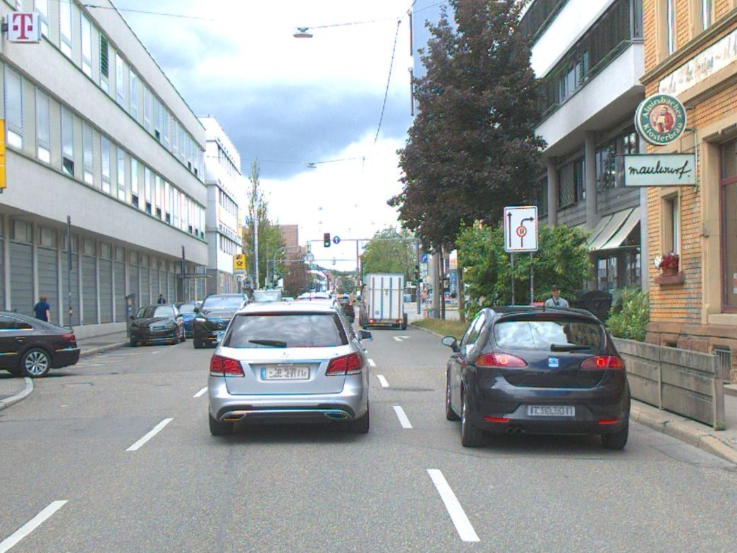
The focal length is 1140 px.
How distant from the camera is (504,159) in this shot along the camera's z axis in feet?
125

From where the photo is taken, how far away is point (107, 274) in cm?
5058

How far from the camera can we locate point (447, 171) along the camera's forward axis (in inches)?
1519

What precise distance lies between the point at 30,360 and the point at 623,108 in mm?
21506

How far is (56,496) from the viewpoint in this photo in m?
9.37

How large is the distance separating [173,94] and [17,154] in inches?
1318

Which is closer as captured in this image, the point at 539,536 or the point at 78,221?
the point at 539,536

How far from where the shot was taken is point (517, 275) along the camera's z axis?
101 ft

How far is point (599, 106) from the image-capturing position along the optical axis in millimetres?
37834

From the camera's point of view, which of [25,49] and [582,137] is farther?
[582,137]

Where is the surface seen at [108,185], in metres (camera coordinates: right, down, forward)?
(-10.73, -3.59, 47.09)

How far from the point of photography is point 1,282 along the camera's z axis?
113 ft

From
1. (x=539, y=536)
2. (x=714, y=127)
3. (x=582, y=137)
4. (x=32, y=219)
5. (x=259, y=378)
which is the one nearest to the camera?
(x=539, y=536)

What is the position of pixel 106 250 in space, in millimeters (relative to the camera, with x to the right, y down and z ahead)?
(-11574, -1091, 50375)

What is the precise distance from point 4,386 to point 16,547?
50.2 ft

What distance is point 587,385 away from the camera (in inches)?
438

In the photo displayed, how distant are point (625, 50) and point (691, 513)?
2811 cm

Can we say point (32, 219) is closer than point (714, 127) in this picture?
No

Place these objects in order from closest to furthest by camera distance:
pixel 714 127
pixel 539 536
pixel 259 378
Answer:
pixel 539 536 → pixel 259 378 → pixel 714 127

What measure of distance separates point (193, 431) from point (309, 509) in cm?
553

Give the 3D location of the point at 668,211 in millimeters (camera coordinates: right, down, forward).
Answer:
(5360, -1106, 20363)

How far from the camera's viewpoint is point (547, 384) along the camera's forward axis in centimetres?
1115

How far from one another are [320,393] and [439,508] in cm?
397
